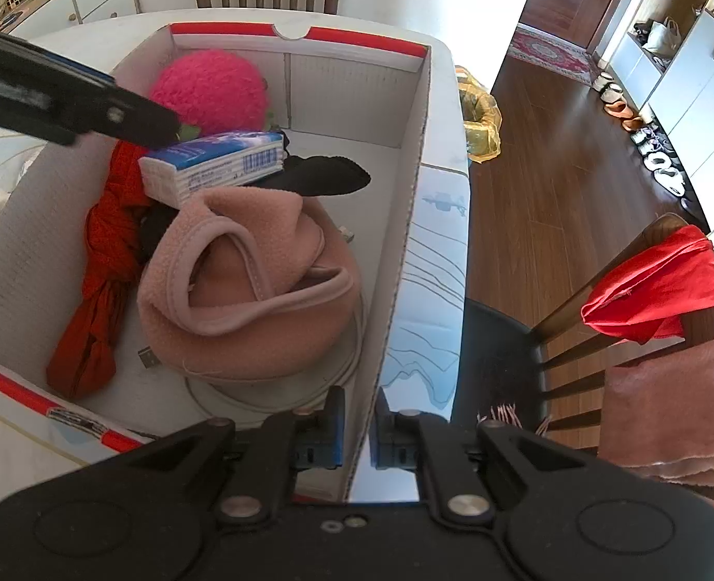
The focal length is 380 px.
> Which is closer: the surface at (363,64), the surface at (457,206)?
The surface at (457,206)
> between the surface at (582,419) and the surface at (551,323) which is further from camera
The surface at (551,323)
> How far from the surface at (266,87) is the surface at (457,206)? Answer in cm. No need to be exact. Write numbers in words.
Nineteen centimetres
